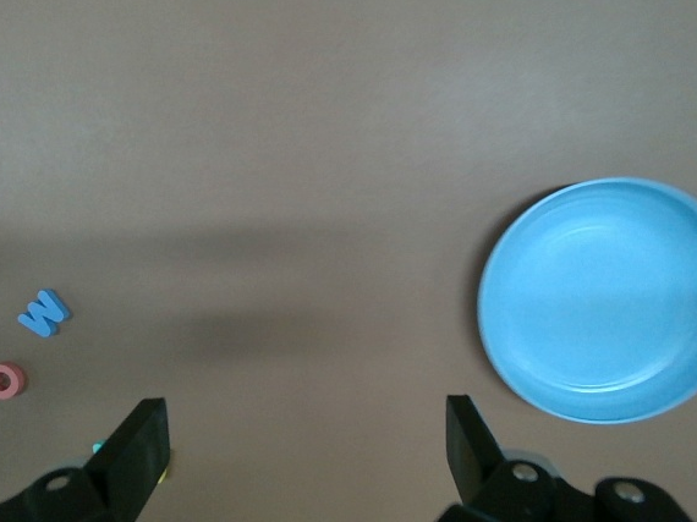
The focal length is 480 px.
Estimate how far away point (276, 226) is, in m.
0.396
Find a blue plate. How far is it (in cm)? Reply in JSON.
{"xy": [603, 292], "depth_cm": 38.2}
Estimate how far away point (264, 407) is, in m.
0.417
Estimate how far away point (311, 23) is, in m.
0.373
